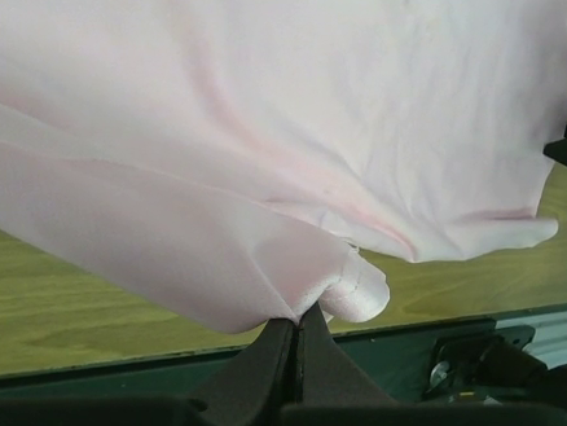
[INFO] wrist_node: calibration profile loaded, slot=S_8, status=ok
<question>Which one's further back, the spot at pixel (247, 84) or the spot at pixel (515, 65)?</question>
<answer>the spot at pixel (515, 65)</answer>
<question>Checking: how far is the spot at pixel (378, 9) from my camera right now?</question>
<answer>12.8 in</answer>
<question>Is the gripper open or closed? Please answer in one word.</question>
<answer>Closed</answer>
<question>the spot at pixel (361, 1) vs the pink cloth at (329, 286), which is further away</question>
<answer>the spot at pixel (361, 1)</answer>
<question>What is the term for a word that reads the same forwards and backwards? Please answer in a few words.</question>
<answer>A palindrome</answer>
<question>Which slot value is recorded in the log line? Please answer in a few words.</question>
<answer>S_8</answer>
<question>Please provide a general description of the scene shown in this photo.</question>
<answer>A large piece of pale pink fabric lies in loose folds over a yellowish-brown wooden surface. Dark gripper fingers reach in from the bottom edge and meet a gathered part of the fabric. A dark green strip runs along the lower part of the view, with a black mechanical-looking part at the lower right.</answer>
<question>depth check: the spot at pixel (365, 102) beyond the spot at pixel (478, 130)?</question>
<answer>no</answer>
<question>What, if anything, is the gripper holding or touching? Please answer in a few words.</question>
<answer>A pale pink cloth</answer>
